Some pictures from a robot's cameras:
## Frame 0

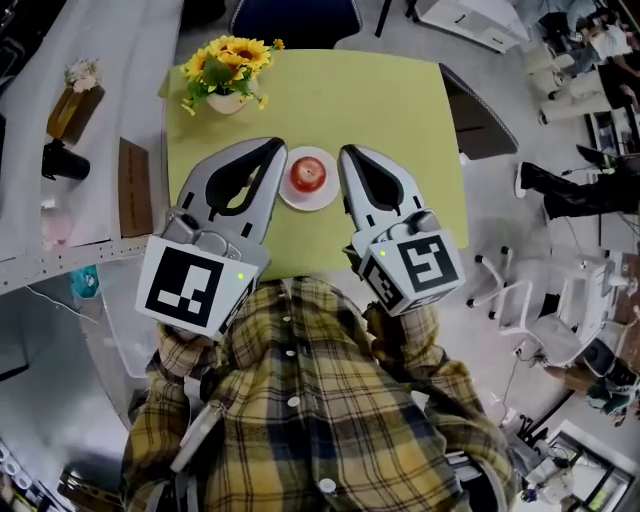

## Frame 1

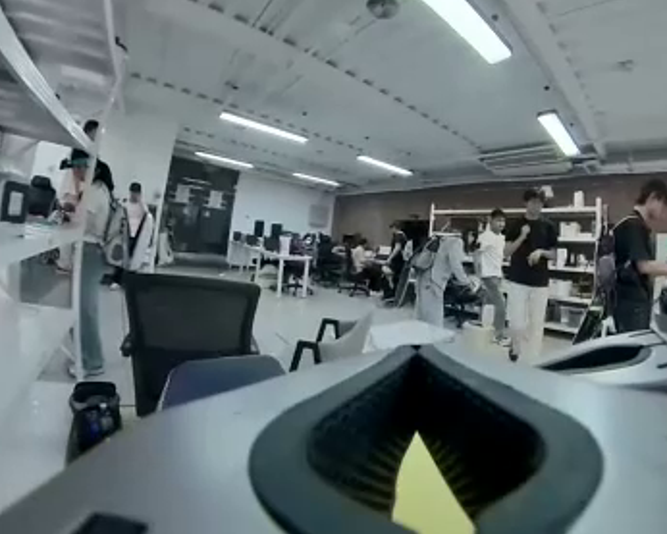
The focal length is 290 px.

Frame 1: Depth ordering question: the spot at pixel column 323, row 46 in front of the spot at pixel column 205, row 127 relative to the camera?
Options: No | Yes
Yes

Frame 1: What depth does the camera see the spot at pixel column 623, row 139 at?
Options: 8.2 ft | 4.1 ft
8.2 ft

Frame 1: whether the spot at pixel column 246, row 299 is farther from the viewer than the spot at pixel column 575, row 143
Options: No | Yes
No

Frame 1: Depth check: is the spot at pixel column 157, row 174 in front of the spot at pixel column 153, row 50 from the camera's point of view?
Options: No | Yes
No

